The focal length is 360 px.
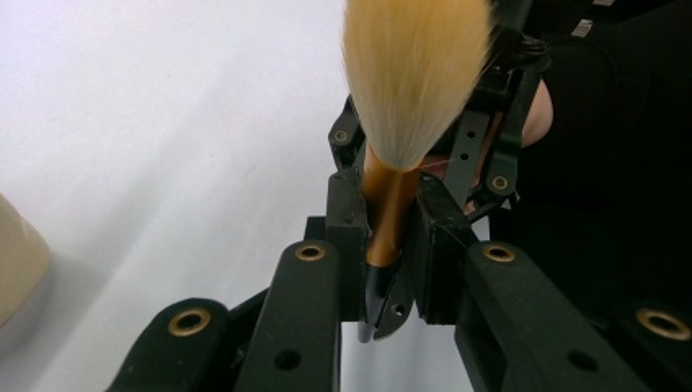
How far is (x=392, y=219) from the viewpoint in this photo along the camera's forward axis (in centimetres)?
9.7

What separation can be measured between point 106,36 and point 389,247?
37.2 cm

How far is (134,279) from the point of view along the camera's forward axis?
0.706 feet

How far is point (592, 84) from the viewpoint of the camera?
24.1cm

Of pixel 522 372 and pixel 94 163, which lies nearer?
pixel 522 372

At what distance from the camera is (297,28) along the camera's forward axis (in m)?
0.41

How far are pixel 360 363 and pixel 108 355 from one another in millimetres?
140

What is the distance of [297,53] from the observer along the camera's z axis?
38.0 centimetres

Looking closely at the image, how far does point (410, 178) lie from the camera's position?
90mm

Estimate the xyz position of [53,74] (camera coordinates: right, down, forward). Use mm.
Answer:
(-246, -103, 296)

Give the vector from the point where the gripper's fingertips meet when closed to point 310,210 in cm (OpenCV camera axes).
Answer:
(-3.7, 0.8, 15.9)

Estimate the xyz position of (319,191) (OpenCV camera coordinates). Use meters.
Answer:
(-0.021, -0.003, 0.282)

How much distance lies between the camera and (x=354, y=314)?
0.08 m

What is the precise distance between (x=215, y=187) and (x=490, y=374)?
23.7cm

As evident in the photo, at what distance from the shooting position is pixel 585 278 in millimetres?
265

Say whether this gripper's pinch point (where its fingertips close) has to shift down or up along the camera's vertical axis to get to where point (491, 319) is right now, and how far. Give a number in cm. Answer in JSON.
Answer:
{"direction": "down", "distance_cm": 2.0}

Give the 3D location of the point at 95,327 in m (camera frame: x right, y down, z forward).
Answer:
(-0.140, 0.073, 0.196)

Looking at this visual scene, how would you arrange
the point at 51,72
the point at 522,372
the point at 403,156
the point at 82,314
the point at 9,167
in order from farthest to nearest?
the point at 51,72 → the point at 9,167 → the point at 82,314 → the point at 403,156 → the point at 522,372

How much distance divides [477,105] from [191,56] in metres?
0.30

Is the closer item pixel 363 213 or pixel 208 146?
pixel 363 213

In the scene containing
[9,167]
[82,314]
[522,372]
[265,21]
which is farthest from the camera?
[265,21]

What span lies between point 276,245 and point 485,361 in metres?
0.19

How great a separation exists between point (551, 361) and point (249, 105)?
313 mm

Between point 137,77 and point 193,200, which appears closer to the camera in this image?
point 193,200

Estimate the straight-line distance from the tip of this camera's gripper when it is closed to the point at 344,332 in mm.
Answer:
140

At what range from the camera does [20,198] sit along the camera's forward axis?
229mm

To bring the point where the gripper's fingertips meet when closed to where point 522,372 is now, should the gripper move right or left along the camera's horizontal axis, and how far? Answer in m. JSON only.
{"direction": "right", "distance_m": 0.017}
